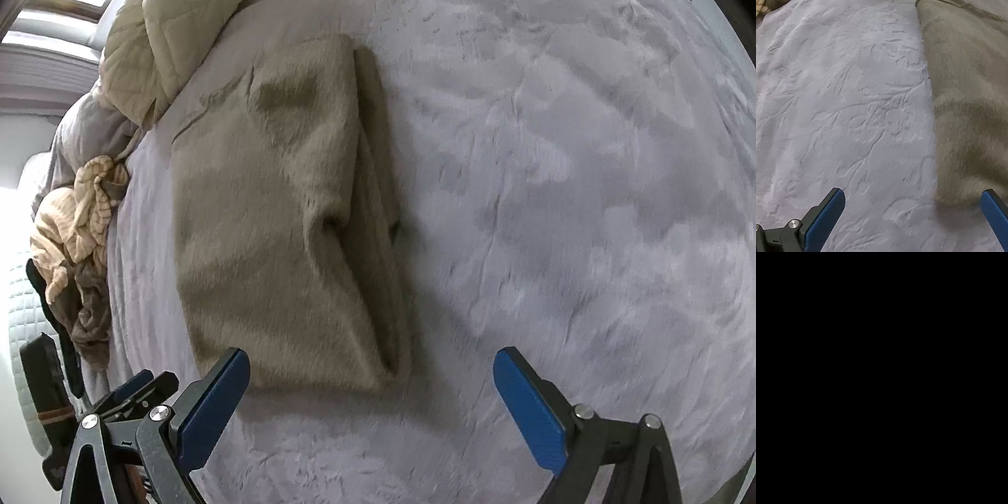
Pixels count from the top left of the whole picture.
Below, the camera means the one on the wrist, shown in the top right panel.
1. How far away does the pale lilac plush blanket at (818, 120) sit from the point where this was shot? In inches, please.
About 7 in from the camera.
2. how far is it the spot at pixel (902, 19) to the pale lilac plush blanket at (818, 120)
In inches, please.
Roughly 7 in.
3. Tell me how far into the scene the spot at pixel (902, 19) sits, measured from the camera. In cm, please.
21 cm.
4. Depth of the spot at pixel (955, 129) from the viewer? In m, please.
Maybe 0.13 m.
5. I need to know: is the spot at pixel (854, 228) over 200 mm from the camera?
no
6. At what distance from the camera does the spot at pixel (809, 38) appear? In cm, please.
22 cm.
